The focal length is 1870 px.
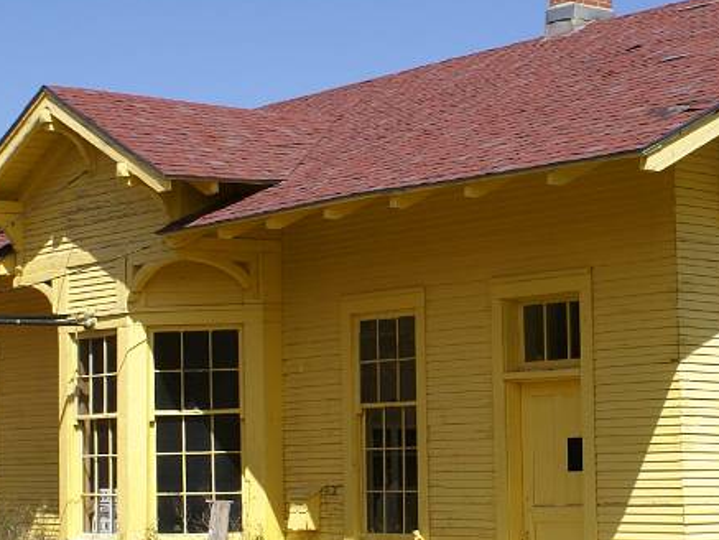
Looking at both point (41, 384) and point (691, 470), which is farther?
point (41, 384)

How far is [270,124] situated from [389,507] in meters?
4.01

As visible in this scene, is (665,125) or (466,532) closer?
(665,125)

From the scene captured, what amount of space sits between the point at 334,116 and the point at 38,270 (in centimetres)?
315

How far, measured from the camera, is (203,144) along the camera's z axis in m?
16.1

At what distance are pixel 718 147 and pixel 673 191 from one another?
686 mm

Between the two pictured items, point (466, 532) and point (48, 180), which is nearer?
point (466, 532)

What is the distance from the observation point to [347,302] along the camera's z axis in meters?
15.5

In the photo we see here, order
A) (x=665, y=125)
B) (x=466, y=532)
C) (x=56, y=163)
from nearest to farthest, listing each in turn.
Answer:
(x=665, y=125) → (x=466, y=532) → (x=56, y=163)

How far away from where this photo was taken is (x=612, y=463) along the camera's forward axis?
43.5ft

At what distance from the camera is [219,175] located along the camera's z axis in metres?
15.4

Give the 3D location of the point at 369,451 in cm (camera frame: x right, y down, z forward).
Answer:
(8, 149, 1538)

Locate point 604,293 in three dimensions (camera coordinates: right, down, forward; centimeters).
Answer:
(177, 17, 1341)

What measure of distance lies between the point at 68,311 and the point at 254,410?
2.23 metres

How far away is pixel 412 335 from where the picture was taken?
593 inches

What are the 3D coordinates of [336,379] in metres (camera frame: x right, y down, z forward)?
(-0.19, 0.91, 15.54)

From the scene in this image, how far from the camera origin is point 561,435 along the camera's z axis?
1391 cm

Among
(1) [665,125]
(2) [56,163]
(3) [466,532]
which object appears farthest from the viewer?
(2) [56,163]

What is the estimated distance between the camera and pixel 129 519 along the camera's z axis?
1601 centimetres

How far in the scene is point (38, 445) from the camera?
19362 mm

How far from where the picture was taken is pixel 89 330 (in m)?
16.7

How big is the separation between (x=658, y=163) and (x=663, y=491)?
98.8 inches

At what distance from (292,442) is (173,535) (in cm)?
128
